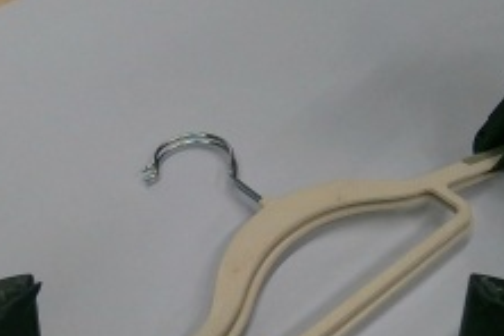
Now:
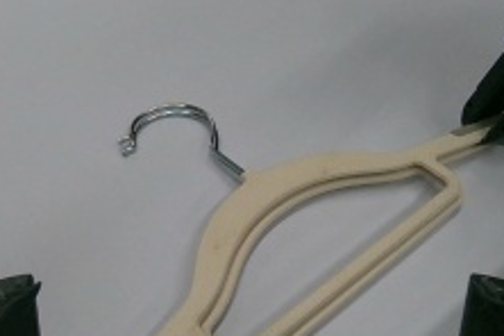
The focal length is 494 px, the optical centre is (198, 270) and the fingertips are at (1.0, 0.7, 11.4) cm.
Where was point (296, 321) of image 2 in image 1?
out of view
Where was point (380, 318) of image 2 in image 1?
out of view
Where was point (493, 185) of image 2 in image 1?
[503, 211]
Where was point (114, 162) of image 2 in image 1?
[137, 190]
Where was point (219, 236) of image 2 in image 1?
[238, 260]
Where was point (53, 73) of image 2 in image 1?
[80, 105]
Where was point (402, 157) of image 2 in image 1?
[415, 185]
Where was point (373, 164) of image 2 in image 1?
[386, 191]
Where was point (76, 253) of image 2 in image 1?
[99, 274]
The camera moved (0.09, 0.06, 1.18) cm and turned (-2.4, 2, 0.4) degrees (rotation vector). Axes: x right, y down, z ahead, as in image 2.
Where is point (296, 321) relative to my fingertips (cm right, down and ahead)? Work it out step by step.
In image 1: out of view, so can't triangulate
Estimated depth ≈ 20.2 cm
Right of the camera = (x - centre x) · depth / focal length = (296 - 198) · 20.2 / 494 = 4.0 cm
Down from the camera = (y - centre y) · depth / focal length = (321 - 270) · 20.2 / 494 = 2.1 cm
From the fingertips = (right, down, depth) - fingertips = (4.0, 2.1, 20.2) - (1.0, 0.7, 11.4) = (3.0, 1.4, 8.8) cm
If I closed now, would that point be between the fingertips? no
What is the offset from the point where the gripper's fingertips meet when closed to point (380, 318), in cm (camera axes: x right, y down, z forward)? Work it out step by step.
In image 1: out of view, so can't triangulate
Estimated depth ≈ 20.7 cm
Right of the camera = (x - centre x) · depth / focal length = (380 - 198) · 20.7 / 494 = 7.6 cm
Down from the camera = (y - centre y) · depth / focal length = (318 - 270) · 20.7 / 494 = 2.0 cm
From the fingertips = (right, down, depth) - fingertips = (7.6, 2.0, 20.7) - (1.0, 0.7, 11.4) = (6.6, 1.3, 9.3) cm
If I closed now, would that point be between the fingertips? no
